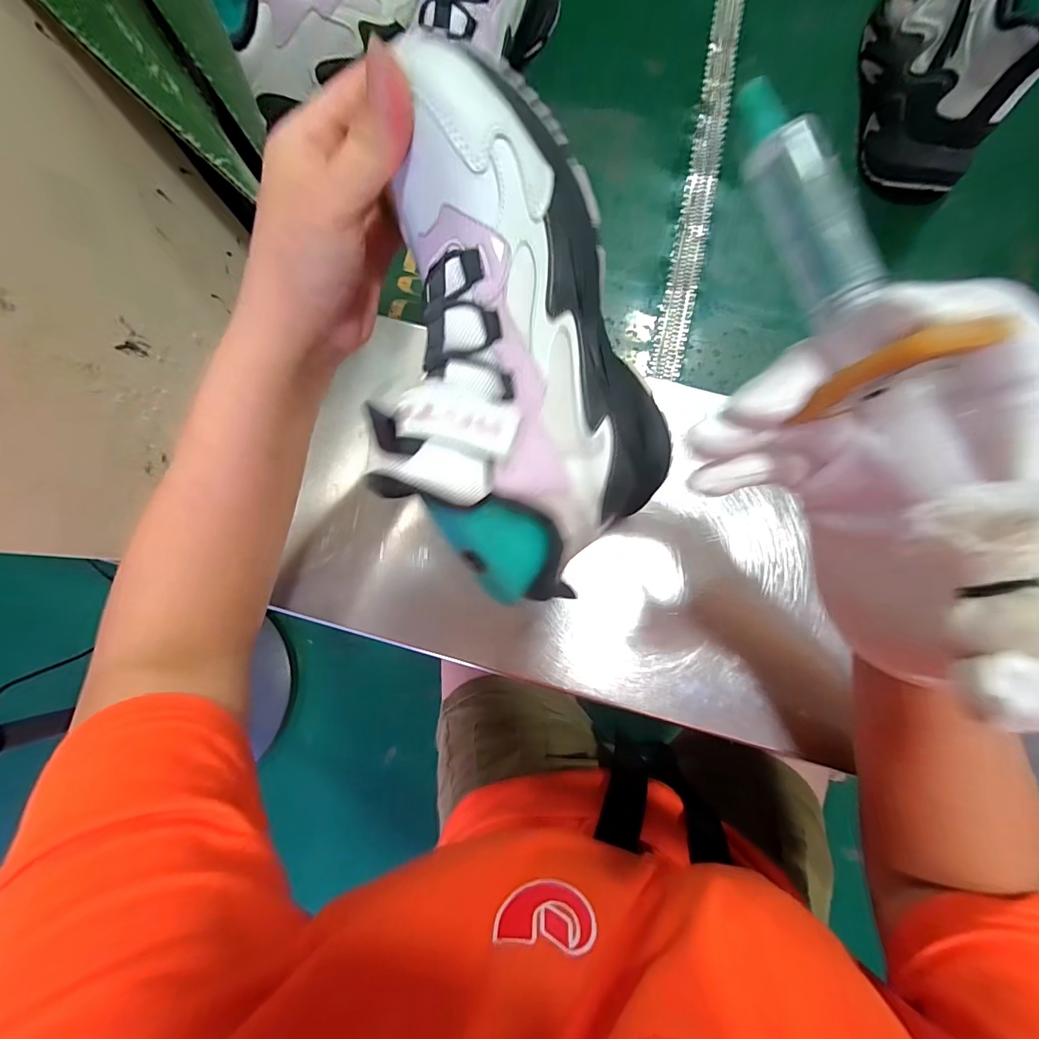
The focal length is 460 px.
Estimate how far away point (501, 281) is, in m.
0.189
